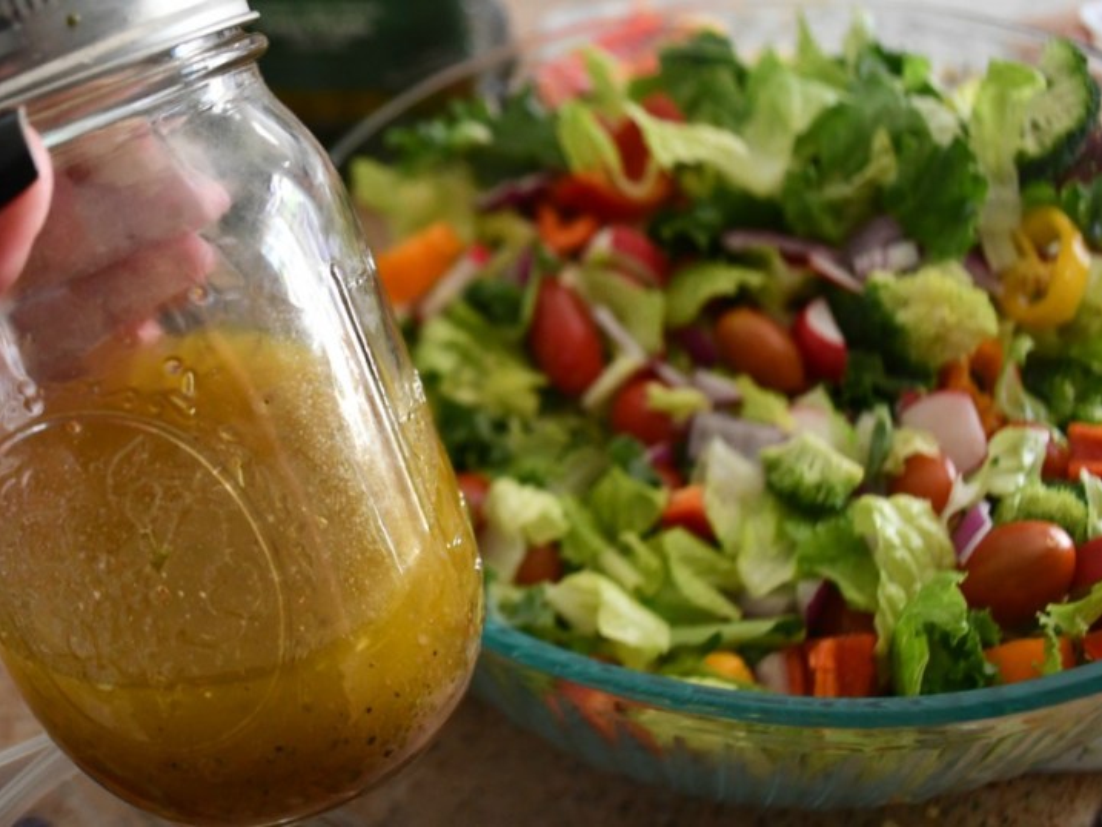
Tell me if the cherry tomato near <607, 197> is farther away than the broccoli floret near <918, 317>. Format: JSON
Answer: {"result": true}
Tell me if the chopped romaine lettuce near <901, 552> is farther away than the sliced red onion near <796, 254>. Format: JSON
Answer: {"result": false}
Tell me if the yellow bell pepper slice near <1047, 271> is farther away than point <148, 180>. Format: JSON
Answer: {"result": true}
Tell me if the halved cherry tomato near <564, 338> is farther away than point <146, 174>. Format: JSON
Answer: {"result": true}
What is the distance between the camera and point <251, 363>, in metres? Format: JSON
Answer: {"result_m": 0.273}
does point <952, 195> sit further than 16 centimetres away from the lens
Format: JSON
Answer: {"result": true}
